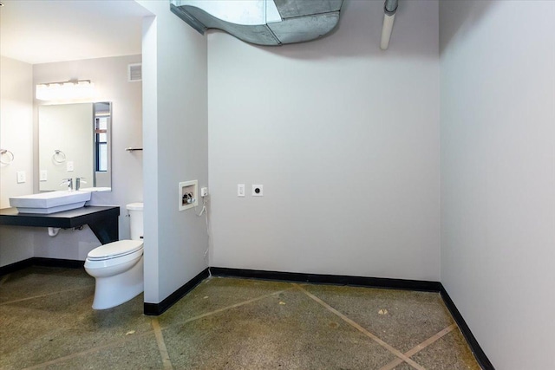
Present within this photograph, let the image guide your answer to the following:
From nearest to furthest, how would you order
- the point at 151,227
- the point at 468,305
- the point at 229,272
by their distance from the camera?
1. the point at 468,305
2. the point at 151,227
3. the point at 229,272

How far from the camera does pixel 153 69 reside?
228 centimetres

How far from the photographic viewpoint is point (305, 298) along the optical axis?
2.64 meters

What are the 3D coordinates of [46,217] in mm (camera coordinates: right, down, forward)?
(-2090, 298, 2650)

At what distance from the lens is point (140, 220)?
9.75ft

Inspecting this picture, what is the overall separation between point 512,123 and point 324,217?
1.77 metres

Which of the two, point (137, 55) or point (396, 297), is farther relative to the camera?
point (137, 55)

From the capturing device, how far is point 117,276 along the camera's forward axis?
255 centimetres

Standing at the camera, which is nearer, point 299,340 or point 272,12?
point 299,340

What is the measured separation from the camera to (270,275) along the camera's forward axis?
3.05m

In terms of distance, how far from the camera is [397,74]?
2713 millimetres

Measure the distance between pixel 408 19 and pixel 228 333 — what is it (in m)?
3.06

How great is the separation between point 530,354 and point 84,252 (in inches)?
158

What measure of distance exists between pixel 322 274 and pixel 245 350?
1239mm

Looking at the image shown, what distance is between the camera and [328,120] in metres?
2.85

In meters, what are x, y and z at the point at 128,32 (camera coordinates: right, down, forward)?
(-1.33, -1.37, 2.63)

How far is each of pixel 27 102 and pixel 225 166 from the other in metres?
2.52

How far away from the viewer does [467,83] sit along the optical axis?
1.95 metres

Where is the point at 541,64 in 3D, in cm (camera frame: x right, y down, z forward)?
(105, -48, 117)

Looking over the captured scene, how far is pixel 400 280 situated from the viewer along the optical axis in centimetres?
280

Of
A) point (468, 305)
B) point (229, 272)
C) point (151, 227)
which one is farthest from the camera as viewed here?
point (229, 272)

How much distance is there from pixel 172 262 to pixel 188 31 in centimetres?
210

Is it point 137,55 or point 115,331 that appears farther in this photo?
point 137,55
